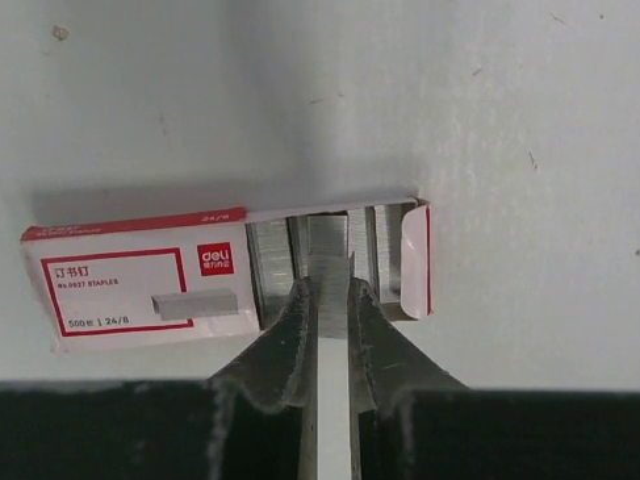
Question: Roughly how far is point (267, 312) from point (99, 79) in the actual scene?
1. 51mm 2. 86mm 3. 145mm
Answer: 2. 86mm

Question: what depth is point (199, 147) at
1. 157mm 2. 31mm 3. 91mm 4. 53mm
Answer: 1. 157mm

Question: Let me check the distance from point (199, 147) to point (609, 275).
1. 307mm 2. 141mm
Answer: 2. 141mm

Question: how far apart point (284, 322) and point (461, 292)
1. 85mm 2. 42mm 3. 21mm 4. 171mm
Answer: 1. 85mm

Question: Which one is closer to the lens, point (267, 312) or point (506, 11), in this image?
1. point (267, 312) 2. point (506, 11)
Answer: 2. point (506, 11)

